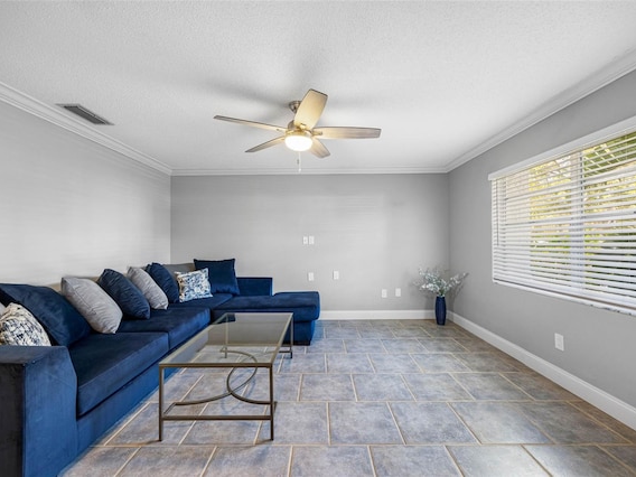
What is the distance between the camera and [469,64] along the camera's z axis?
2.06 m

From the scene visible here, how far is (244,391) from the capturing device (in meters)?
2.48

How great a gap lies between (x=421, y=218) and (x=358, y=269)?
4.25 ft

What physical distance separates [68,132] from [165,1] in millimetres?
2230

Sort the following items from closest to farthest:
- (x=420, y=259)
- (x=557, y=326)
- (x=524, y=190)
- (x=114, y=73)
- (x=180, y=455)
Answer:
1. (x=180, y=455)
2. (x=114, y=73)
3. (x=557, y=326)
4. (x=524, y=190)
5. (x=420, y=259)

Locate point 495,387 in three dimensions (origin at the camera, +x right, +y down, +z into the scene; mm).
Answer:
(1463, 1234, 2529)

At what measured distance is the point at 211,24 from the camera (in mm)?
1697

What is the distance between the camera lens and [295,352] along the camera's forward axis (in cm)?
341

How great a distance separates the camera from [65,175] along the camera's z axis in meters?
2.97

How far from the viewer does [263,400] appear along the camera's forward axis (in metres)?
2.33

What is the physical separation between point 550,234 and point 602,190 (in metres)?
0.60

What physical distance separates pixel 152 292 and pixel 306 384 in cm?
198

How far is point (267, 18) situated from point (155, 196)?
12.1 feet

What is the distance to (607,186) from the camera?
2218 millimetres

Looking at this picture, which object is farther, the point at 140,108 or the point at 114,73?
the point at 140,108

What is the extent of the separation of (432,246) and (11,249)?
194 inches

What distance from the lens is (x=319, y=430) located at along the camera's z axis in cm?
197

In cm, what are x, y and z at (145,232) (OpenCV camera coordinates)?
(-242, -8, 432)

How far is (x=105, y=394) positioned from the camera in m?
1.89

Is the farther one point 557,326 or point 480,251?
point 480,251

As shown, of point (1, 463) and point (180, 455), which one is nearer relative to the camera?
point (1, 463)

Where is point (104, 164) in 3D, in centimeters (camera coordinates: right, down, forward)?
(-244, -85, 353)

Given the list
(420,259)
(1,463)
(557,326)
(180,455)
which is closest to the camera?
(1,463)
